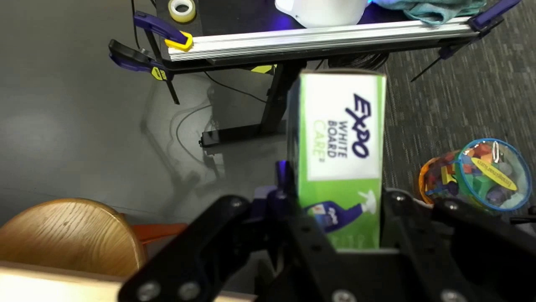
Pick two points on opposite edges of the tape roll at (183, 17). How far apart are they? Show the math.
Real size ≈ 4.5 cm
Edges: (169, 11), (195, 11)
Apparent size = 195 − 169 = 26 px
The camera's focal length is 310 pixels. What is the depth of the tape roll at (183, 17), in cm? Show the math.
Distance = focal length × real size ÷ apparent size = 310 × 4.5 ÷ 26 = 53.7 cm
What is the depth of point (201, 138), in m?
1.419
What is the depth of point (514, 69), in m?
1.816
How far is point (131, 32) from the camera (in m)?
1.590
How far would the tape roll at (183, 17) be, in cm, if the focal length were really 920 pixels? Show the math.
Distance = focal length × real size ÷ apparent size = 920 × 4.5 ÷ 26 = 159.2 cm
